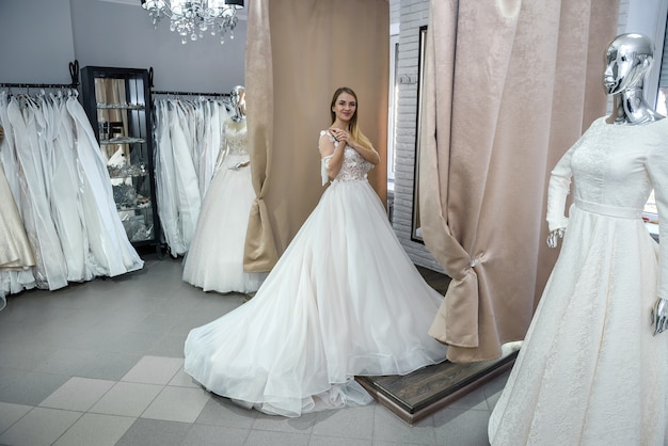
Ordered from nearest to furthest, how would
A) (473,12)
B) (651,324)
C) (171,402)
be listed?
(651,324)
(473,12)
(171,402)

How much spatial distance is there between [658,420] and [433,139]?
134 centimetres

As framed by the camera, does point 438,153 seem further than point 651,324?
Yes

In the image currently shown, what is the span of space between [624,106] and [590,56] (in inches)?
37.9

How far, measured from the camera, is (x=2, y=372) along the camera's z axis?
286 cm

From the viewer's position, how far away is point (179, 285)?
4324mm

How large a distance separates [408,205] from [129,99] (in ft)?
10.1

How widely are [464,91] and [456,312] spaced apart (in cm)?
99

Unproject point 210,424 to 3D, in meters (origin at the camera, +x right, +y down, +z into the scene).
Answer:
(-0.63, 1.03, 2.35)

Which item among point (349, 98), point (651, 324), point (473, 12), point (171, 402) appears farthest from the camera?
point (349, 98)

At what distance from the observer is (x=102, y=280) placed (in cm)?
445

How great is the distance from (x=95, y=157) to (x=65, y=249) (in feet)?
2.98

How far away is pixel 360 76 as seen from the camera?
3.80 meters

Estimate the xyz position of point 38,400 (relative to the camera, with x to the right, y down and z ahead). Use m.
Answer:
(-1.66, 1.00, 2.58)

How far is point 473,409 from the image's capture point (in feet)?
8.06

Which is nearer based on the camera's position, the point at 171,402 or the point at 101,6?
the point at 171,402

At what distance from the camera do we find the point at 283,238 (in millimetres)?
3748

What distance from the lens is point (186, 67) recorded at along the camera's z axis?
5.64 metres

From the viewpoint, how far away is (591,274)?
1.69 m

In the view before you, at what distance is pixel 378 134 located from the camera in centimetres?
401

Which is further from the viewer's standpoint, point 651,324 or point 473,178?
point 473,178

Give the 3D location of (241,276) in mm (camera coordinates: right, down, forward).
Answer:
(-803, 469, 4008)

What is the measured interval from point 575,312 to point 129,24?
5356mm
